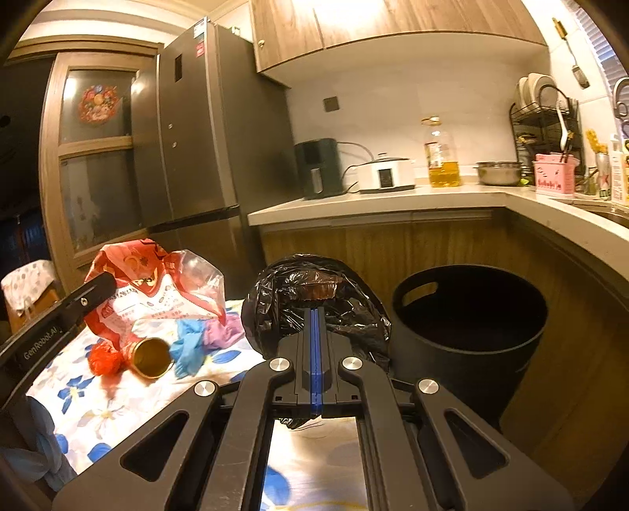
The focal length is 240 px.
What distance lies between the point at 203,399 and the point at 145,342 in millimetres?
314

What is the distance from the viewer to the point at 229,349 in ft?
1.166

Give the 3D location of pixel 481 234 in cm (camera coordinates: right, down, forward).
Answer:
(57.0, -7.7, 67.5)

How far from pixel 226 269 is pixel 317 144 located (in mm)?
735

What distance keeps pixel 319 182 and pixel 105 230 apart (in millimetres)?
1215

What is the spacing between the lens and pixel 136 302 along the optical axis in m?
0.144

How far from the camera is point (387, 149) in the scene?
1187 millimetres

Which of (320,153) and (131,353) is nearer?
(131,353)

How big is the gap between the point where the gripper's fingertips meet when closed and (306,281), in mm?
25

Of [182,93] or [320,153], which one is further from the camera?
[320,153]

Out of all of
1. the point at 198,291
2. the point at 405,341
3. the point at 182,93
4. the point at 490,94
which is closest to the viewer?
the point at 198,291

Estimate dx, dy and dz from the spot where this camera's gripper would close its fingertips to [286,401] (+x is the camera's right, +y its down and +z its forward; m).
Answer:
(-0.010, 0.010, -0.060)

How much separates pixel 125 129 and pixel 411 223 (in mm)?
1662

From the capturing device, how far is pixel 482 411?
18.8 centimetres

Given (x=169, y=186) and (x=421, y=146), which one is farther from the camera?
(x=421, y=146)

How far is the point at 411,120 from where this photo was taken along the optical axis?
1083mm

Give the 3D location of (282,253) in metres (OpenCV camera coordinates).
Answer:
(-0.126, -0.014, 1.002)

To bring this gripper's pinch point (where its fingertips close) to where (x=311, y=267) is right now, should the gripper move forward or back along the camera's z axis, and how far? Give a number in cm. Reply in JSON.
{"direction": "forward", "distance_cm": 2.2}

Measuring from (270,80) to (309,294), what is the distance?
1.415 m

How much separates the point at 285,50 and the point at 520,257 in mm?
1309

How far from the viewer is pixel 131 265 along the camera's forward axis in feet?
0.532

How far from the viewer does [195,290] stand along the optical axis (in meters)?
0.195

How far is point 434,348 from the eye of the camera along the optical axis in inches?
7.72

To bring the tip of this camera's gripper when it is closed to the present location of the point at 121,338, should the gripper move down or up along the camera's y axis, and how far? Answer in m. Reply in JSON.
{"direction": "down", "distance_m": 0.026}

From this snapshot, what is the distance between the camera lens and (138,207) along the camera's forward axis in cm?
119.6

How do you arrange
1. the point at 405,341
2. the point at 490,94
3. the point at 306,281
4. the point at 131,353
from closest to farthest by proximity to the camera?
the point at 306,281, the point at 405,341, the point at 131,353, the point at 490,94

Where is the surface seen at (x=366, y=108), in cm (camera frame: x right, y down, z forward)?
(30.2, -83.0, 115.1)
